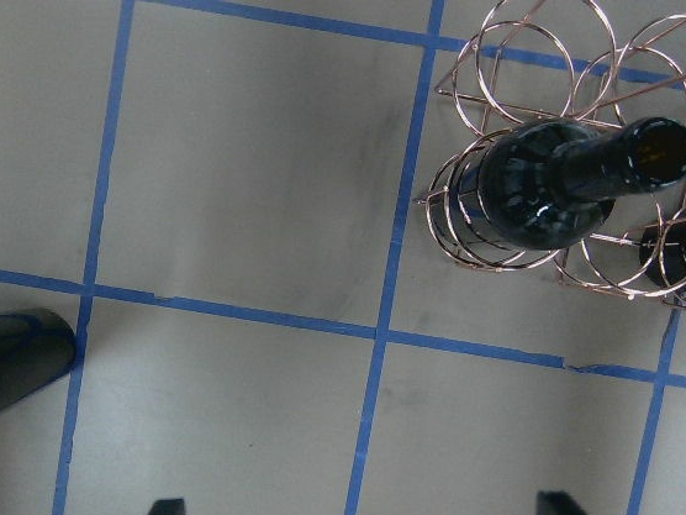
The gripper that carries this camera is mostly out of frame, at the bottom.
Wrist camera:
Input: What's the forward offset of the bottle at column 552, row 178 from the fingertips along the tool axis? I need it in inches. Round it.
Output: It's 5 in.
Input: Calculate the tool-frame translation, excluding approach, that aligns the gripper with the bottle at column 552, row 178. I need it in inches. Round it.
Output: Go 4 in to the right and 4 in up.
